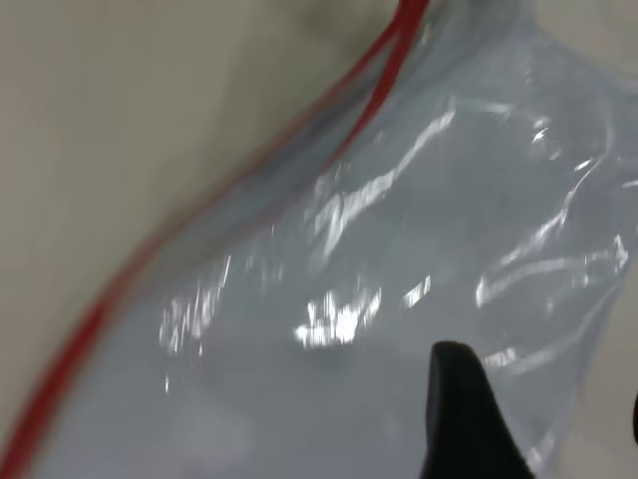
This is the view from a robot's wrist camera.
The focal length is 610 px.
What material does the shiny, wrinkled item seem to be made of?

clear plastic

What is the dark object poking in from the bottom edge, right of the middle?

a gripper finger

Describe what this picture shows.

A blurry close-up shows a shiny, see-through plastic bag with a red edge on a pale beige surface, with a dark gripper finger at the bottom.

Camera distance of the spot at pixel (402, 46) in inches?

13.6 in.

